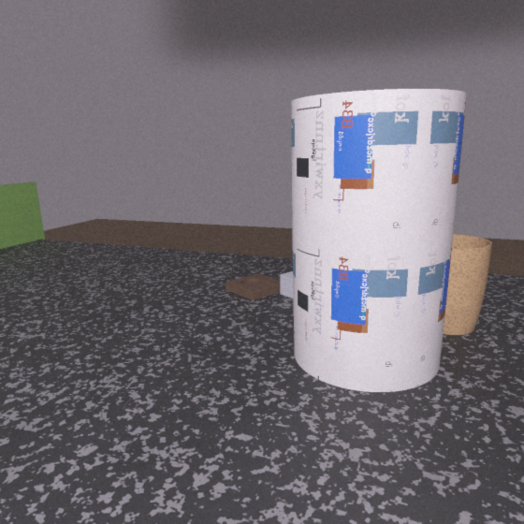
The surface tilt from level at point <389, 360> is 89 degrees.
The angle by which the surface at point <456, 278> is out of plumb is 2 degrees.
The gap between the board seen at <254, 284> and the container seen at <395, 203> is 123 millimeters.
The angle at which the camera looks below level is 15 degrees.
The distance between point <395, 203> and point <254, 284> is 325 millimeters.
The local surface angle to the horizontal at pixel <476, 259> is 90 degrees.
